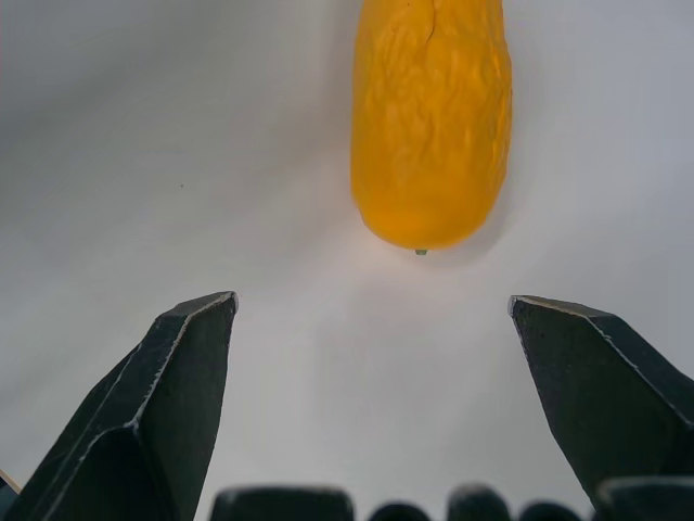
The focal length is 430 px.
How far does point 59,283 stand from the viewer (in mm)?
147

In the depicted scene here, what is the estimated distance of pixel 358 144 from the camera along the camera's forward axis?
137 mm

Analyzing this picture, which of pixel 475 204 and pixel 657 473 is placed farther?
pixel 475 204

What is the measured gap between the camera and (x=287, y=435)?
14.6 cm

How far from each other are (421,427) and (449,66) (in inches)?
4.77

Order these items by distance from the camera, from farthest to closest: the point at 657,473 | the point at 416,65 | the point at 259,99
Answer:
the point at 259,99 → the point at 416,65 → the point at 657,473

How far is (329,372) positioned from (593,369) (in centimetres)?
9.7

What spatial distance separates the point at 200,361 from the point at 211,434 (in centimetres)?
1.5

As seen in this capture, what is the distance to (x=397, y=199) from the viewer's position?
132mm

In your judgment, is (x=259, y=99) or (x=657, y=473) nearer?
(x=657, y=473)

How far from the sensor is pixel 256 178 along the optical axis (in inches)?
6.29

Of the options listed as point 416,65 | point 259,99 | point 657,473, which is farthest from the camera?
point 259,99

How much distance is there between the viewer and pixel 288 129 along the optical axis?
0.163 m

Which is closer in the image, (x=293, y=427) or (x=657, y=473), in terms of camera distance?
(x=657, y=473)

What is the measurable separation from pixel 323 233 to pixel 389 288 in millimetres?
32

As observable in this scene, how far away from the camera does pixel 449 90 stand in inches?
4.74

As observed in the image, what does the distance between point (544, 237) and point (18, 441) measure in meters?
0.202

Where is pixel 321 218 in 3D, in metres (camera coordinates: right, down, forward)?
(-0.008, -0.016, 0.162)

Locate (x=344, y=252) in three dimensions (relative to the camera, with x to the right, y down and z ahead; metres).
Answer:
(0.001, -0.003, 0.162)

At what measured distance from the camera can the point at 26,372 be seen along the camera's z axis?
0.142 meters

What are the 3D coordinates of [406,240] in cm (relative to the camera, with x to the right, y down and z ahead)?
(2.2, -0.7, 14.5)

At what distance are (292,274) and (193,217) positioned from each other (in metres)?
0.041

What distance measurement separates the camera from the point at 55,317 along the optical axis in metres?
0.146
